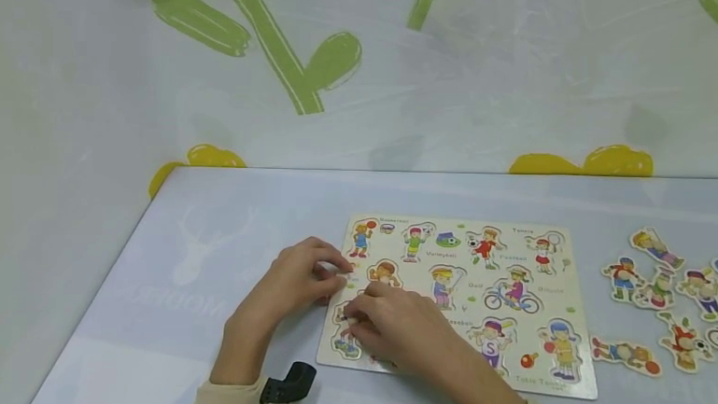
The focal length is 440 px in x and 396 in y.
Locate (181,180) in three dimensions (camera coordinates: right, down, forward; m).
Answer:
(-0.291, -0.041, 0.727)

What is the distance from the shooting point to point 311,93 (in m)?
0.588

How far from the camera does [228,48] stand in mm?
545

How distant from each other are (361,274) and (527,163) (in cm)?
30.5

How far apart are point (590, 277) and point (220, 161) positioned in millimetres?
569

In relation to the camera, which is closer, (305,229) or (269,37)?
(269,37)

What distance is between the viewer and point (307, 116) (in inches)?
24.60

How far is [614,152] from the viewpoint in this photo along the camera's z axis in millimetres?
611

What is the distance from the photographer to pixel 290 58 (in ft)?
1.797

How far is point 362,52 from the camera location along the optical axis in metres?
0.534

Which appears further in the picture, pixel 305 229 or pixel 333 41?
pixel 305 229

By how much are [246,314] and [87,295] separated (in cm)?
27.5

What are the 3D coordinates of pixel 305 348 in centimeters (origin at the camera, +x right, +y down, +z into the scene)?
(-6.0, 18.4, 53.2)

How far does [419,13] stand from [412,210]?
0.976 feet

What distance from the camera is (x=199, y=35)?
1.758 feet

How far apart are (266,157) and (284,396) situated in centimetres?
38.1

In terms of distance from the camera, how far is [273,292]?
0.481 meters

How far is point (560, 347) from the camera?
0.501m

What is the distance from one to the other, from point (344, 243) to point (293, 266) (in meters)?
0.123

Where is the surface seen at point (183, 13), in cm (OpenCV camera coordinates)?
(-21.4, -25.5, 51.3)
